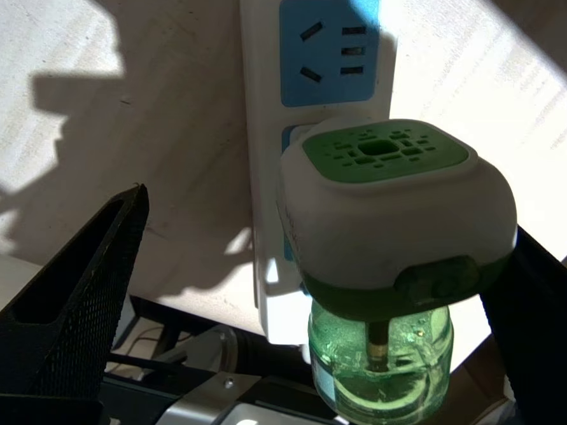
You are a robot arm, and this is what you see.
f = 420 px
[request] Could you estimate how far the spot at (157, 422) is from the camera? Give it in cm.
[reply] 37.9 cm.
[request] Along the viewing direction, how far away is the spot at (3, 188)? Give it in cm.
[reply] 16.1 cm.
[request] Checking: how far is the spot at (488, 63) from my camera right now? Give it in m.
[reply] 0.186 m.
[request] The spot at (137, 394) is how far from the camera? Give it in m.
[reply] 0.358 m.
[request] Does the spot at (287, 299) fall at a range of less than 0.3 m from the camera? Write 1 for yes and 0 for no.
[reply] 1
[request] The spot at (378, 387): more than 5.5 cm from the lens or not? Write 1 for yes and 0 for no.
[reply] 1
